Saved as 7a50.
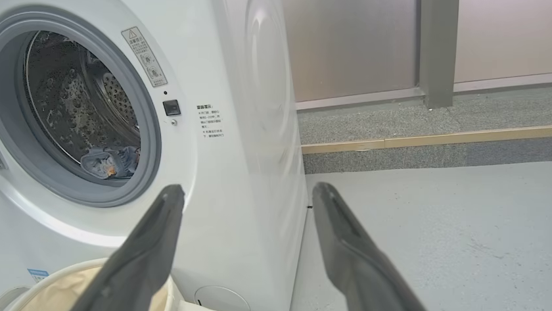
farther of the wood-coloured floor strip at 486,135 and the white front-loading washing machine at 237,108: The wood-coloured floor strip.
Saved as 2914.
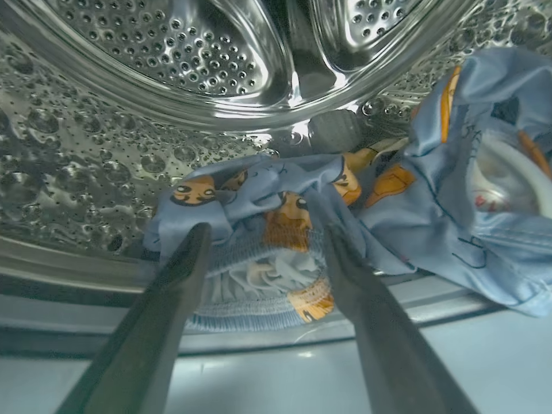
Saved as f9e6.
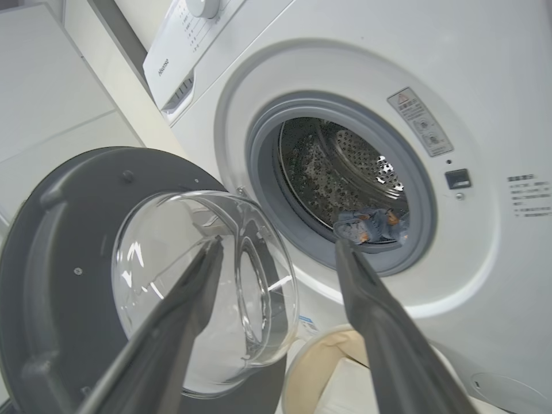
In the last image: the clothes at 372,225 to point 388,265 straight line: 115 millimeters.
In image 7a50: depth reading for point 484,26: 1206 millimeters.
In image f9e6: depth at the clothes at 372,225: 570 millimeters.
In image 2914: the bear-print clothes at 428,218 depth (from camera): 144 millimeters.
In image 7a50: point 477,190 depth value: 970 millimeters.
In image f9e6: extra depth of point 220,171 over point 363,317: 508 millimeters.
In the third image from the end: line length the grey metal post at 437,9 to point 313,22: 443 millimeters.
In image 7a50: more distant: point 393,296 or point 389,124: Point 389,124.
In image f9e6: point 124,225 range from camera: 319 millimeters.
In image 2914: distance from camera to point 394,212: 151 millimeters.
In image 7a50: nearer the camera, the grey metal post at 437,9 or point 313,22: The grey metal post at 437,9.
